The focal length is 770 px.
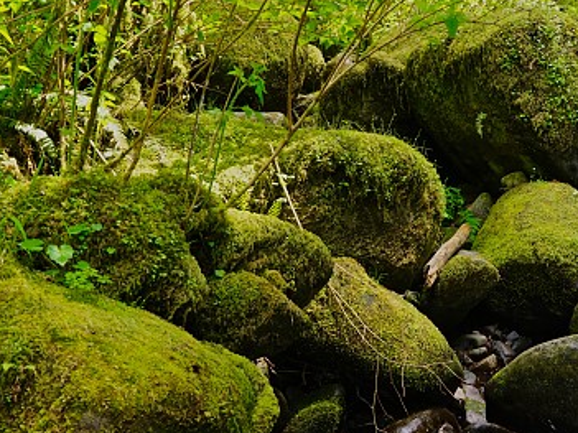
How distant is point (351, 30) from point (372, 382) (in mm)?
2584

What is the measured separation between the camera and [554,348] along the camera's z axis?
505 cm

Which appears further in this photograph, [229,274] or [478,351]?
[478,351]

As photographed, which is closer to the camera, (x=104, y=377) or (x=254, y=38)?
(x=104, y=377)

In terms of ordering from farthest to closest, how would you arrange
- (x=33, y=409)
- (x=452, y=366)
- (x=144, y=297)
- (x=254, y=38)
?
(x=254, y=38)
(x=452, y=366)
(x=144, y=297)
(x=33, y=409)

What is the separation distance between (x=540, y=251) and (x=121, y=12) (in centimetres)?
398

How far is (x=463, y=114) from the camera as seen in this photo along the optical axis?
25.2ft

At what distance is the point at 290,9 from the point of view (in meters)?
5.06

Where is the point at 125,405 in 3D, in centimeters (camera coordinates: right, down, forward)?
(-54, 64, 267)

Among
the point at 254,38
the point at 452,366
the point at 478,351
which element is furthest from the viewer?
the point at 254,38

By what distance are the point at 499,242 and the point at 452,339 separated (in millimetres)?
978

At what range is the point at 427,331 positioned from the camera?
5.07 meters

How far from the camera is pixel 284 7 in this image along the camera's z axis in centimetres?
494

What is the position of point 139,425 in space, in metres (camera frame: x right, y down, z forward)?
(-0.50, 0.71, 2.66)

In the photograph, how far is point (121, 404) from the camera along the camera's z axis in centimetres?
267

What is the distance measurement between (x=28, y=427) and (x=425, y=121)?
6060 mm

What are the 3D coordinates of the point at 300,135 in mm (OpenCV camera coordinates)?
(99, -586, 5749)

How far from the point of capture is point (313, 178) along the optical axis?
557 centimetres

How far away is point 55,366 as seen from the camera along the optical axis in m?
2.78

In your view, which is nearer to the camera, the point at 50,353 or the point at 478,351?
the point at 50,353

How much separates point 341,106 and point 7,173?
4.44 m

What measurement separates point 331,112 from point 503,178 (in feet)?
6.19

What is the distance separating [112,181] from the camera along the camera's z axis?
12.5 ft
